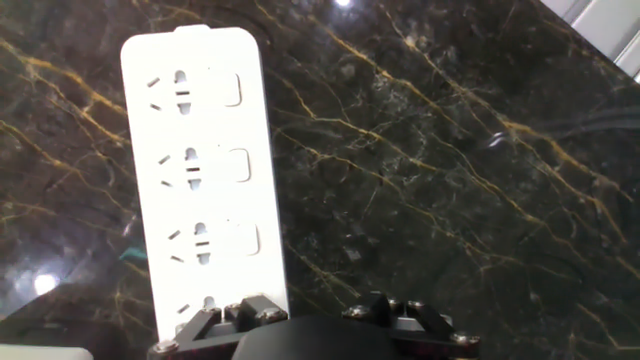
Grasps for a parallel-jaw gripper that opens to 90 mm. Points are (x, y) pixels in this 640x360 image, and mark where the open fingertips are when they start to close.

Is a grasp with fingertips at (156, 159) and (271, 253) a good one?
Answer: No

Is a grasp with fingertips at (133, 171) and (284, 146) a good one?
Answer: Yes

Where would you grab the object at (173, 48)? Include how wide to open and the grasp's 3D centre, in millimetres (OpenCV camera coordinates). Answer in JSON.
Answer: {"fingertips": [[134, 174], [286, 158]], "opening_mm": 90, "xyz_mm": [-67, -6, 271]}

